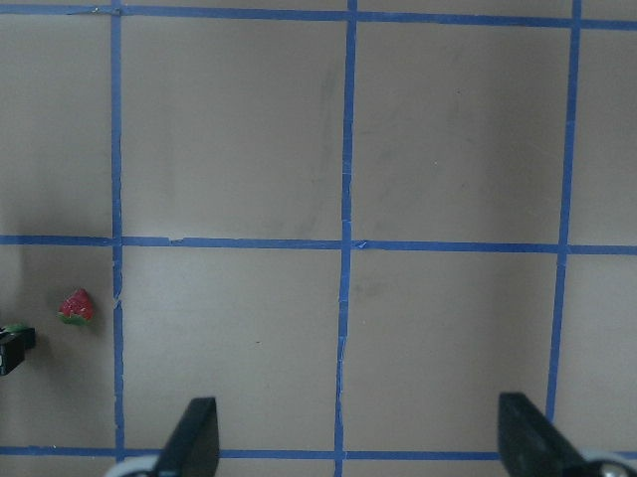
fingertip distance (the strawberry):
406 mm
